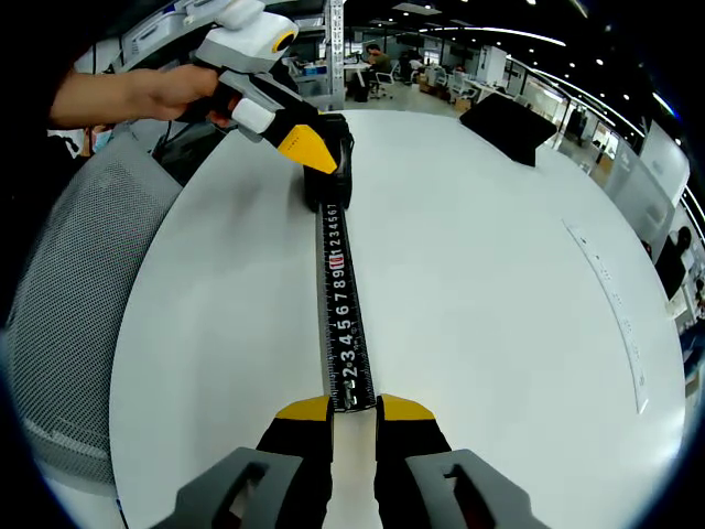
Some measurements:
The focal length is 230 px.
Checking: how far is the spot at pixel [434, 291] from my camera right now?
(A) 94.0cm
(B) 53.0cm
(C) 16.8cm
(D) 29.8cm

(C)

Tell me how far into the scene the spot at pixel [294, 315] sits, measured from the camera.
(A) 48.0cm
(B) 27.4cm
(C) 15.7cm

(C)

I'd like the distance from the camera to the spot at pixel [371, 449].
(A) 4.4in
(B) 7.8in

(A)

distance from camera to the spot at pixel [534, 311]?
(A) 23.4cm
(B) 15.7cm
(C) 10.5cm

(B)

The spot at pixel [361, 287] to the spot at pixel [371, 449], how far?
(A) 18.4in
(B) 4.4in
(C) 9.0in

(B)

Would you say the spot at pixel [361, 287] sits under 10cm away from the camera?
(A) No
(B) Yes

(A)

